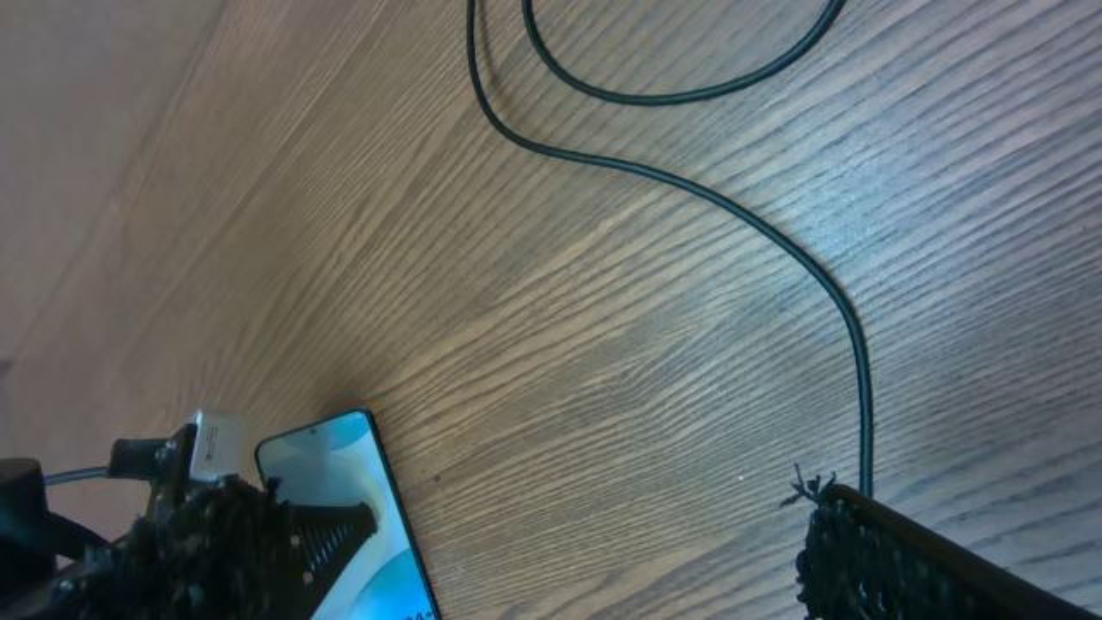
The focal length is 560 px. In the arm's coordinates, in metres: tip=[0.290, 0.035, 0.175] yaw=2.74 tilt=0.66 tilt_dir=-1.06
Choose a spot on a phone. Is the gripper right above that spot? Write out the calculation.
Phone: pixel (328, 464)
Going straight down, the gripper lands at: (760, 371)
Offset right in the image ≈ -0.289 m
Offset up in the image ≈ -0.092 m
Image right, in the arm's axes = (cos(yaw), sin(yaw)) = (cos(2.74), sin(2.74)) = (-0.920, 0.391)
Image up, in the arm's axes = (-sin(yaw), cos(yaw)) = (-0.391, -0.920)
Move = offset right × image right + offset up × image up = -0.289 × (-0.920, 0.391) + (-0.092) × (-0.391, -0.920) = (0.302, -0.028) m
New position = tip + move = (0.290, 0.035) + (0.302, -0.028) = (0.592, 0.007) m
Length of the move = √(0.302² + (-0.028)²) = 0.303 m
Lined up (within 0.02 m)? 0.303 ≥ 0.02, so no
